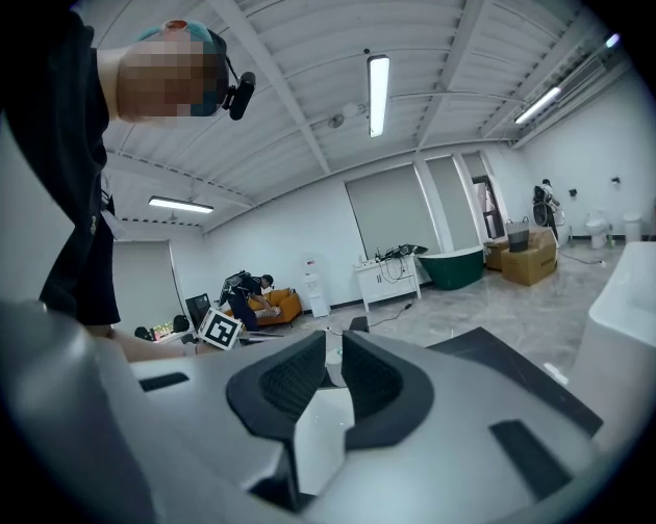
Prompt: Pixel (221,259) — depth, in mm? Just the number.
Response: 3689

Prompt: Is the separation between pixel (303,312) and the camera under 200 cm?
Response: No

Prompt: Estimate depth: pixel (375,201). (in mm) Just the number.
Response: 3021

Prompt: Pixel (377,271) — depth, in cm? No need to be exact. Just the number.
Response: 252

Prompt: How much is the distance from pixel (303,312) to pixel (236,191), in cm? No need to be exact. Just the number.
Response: 293

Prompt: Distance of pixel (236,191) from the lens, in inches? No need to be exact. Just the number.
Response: 111

